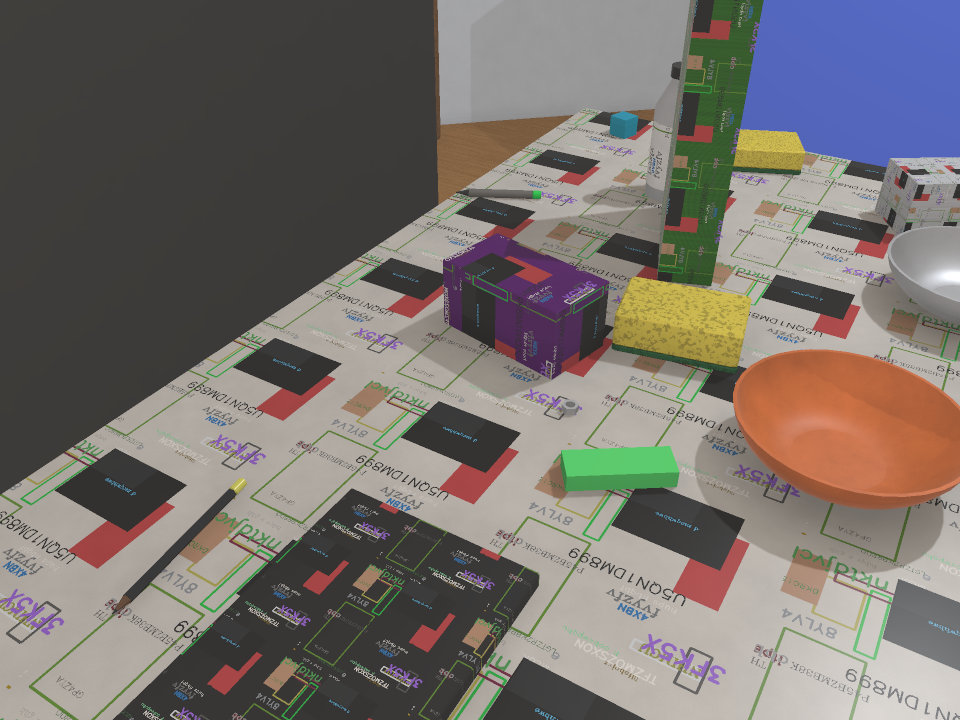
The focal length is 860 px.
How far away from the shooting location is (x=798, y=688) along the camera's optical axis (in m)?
0.515

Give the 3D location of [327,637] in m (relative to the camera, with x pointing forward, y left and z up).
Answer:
(0.528, 0.094, -0.170)

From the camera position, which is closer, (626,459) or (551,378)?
(626,459)

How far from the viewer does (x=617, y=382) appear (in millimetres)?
764

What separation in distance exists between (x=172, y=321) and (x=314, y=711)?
0.761 metres

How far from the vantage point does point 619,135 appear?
124.7 centimetres

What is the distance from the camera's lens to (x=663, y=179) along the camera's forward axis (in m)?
1.055

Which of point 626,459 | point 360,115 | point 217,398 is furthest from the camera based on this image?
point 360,115

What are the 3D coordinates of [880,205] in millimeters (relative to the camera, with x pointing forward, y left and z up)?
(1039, -483, 186)

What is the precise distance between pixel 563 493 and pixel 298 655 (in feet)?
0.755

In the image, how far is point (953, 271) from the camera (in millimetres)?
911

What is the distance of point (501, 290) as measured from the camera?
0.762m

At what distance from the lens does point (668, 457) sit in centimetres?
66.0

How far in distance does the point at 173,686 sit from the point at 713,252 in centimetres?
63.8

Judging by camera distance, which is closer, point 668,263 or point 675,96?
point 668,263

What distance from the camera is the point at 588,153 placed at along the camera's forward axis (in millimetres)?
1200

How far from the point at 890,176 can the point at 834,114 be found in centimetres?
100.2
